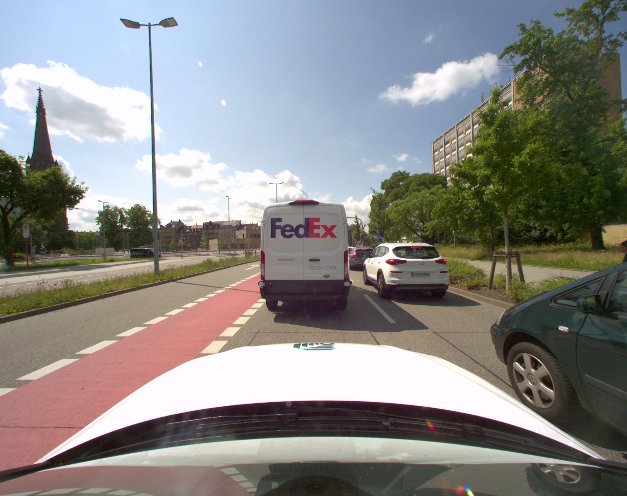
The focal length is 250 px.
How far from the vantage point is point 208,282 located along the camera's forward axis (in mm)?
11033

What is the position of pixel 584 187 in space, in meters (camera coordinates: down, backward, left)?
(-3.27, -13.95, -14.70)

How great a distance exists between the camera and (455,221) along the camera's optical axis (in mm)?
19239

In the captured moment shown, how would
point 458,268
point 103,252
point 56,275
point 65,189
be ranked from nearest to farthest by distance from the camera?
1. point 458,268
2. point 56,275
3. point 65,189
4. point 103,252

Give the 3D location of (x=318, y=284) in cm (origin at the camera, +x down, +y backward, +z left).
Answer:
(76, -536, -10)

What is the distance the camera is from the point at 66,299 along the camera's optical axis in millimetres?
6799

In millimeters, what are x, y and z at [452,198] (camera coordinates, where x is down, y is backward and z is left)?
(-3572, -18774, -10229)

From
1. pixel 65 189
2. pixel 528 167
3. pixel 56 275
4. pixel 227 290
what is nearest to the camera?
pixel 528 167

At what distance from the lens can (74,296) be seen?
714 centimetres

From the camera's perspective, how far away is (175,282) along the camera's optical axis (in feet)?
36.2

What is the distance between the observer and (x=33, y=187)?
22.9m

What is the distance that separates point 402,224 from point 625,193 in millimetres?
18279

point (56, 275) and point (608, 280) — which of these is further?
point (56, 275)

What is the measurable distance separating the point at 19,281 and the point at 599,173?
36.1 m

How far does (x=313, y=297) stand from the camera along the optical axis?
17.5ft

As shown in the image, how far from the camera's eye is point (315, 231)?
215 inches

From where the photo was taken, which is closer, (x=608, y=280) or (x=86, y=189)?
(x=608, y=280)

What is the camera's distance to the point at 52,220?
24824mm

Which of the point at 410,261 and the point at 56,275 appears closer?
the point at 410,261

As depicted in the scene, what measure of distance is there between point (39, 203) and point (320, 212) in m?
31.2

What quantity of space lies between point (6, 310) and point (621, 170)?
2382 centimetres

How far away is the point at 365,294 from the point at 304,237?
361cm

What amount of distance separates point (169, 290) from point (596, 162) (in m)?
22.0
